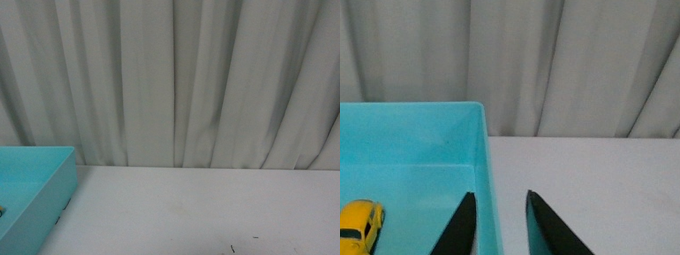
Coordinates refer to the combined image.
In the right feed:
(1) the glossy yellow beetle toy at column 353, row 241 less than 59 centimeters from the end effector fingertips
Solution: yes
